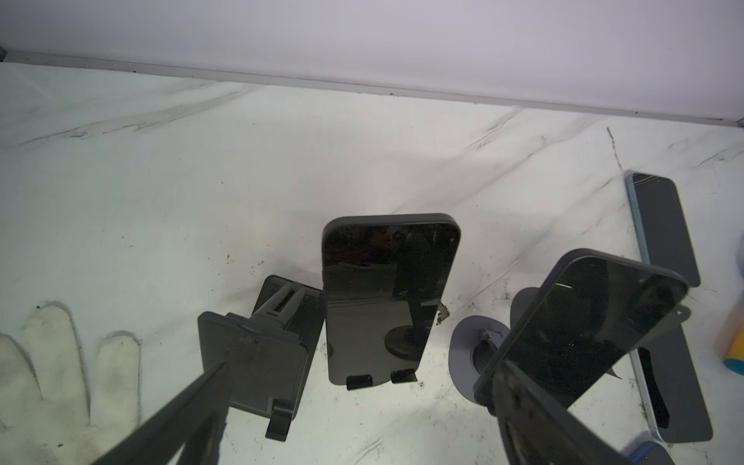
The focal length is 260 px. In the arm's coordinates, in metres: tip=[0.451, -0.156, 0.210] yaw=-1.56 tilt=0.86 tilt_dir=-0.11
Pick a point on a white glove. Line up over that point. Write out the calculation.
White glove: pixel (81, 433)
Spot straight below the gripper: (349, 360)
Offset right in the image ≈ -0.214 m
Offset up in the image ≈ -0.054 m
Image right, in the arm's axes = (cos(yaw), sin(yaw)) = (cos(-1.56), sin(-1.56)) = (0.011, -1.000)
Image up, in the arm's axes = (-sin(yaw), cos(yaw)) = (1.000, 0.011)
Move = offset right * image right + offset up * image up = -0.214 * (0.011, -1.000) + (-0.054) * (1.000, 0.011) = (-0.056, 0.213) m
Target = tip + move = (0.451, -0.156) + (-0.056, 0.213) = (0.395, 0.057) m
Length of the move = sqrt((-0.056)^2 + 0.213^2) = 0.220 m
Lined up already (within 0.02 m)? 0.220 >= 0.02, so no
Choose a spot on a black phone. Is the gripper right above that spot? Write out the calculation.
Black phone: pixel (603, 297)
Spot straight below the gripper: (349, 360)
Offset right in the image ≈ 0.146 m
Offset up in the image ≈ 0.032 m
Image right, in the arm's axes = (cos(yaw), sin(yaw)) = (cos(-1.56), sin(-1.56)) = (0.011, -1.000)
Image up, in the arm's axes = (-sin(yaw), cos(yaw)) = (1.000, 0.011)
Move = offset right * image right + offset up * image up = 0.146 * (0.011, -1.000) + 0.032 * (1.000, 0.011) = (0.034, -0.146) m
Target = tip + move = (0.451, -0.156) + (0.034, -0.146) = (0.485, -0.302) m
Length of the move = sqrt(0.034^2 + (-0.146)^2) = 0.150 m
Lined up (within 0.02 m)? 0.150 >= 0.02, so no
